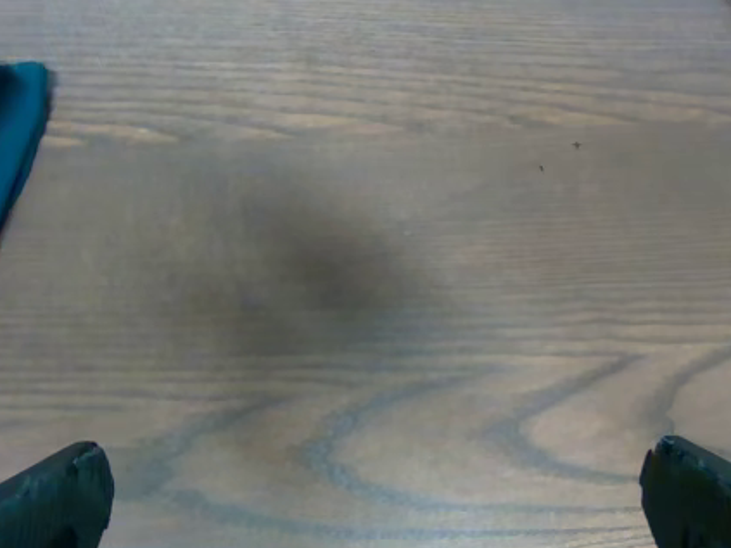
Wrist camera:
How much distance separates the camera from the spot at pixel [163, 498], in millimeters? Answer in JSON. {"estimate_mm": 296}
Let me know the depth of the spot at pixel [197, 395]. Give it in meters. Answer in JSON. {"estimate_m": 0.319}
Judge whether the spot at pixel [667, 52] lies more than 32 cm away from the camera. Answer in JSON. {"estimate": true}
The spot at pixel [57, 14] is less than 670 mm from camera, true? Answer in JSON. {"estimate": true}
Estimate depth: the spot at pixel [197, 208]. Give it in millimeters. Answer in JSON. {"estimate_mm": 367}
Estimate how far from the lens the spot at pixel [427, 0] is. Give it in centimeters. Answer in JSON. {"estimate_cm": 46.3}
